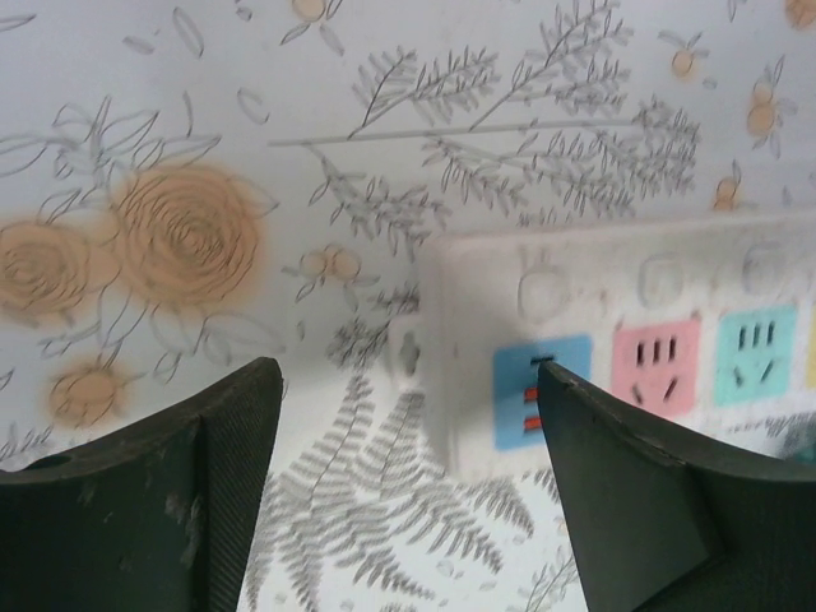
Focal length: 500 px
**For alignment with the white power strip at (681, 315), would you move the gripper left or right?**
right

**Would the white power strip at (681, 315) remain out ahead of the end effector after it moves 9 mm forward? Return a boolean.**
true

